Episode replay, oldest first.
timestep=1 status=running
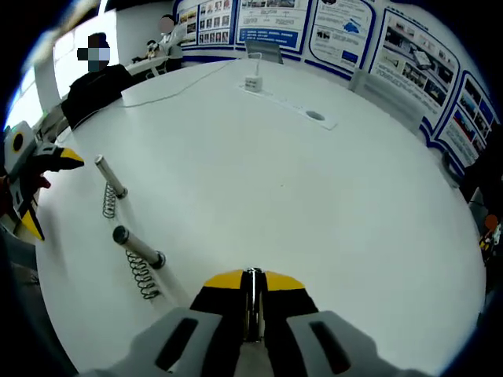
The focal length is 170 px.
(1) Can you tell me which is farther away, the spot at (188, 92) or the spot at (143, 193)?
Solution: the spot at (188, 92)
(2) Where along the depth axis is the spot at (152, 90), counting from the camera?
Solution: about 14.4 inches
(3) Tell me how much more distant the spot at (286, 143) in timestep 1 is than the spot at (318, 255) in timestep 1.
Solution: about 3.6 inches
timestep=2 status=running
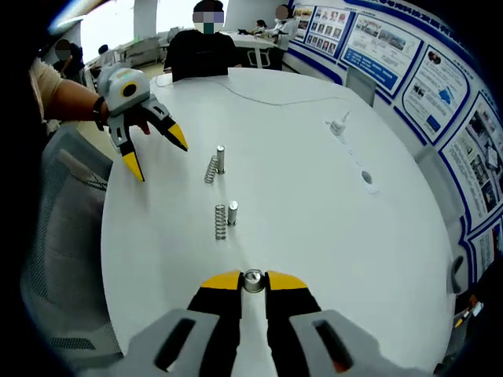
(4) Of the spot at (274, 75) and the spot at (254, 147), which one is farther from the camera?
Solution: the spot at (274, 75)
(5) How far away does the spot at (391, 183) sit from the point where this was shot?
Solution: about 14.8 inches
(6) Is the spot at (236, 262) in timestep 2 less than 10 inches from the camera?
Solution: yes
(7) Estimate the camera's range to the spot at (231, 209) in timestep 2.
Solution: about 7.8 inches
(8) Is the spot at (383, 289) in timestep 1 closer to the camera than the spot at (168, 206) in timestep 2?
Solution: yes
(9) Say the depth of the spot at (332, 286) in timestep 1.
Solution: about 4.6 inches
